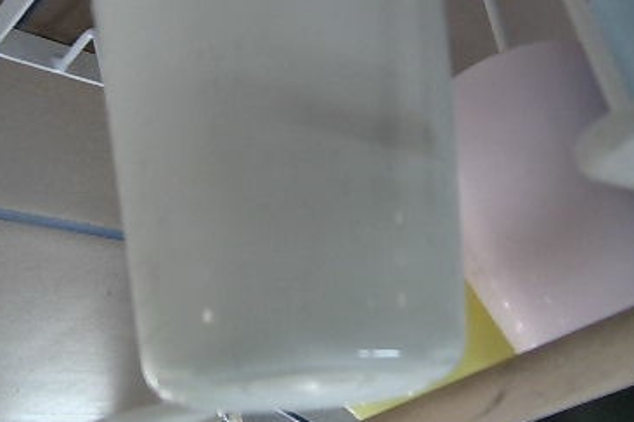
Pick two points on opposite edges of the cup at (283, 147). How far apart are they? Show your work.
Actual size ≈ 6.5 cm
Endpoints: (117, 167), (451, 128)
Size in the image = sqrt((451 - 117)^2 + (167 - 128)^2) = 336 px
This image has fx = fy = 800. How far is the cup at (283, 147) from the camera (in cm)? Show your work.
Distance = focal length * actual size / size in the image = 800 * 6.5 / 336 = 15.5 cm
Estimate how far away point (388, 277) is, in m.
0.135
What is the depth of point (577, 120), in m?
0.181
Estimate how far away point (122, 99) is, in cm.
15.5
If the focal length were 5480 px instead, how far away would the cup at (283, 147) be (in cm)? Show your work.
Distance = focal length * actual size / size in the image = 5480 * 6.5 / 336 = 106.0 cm
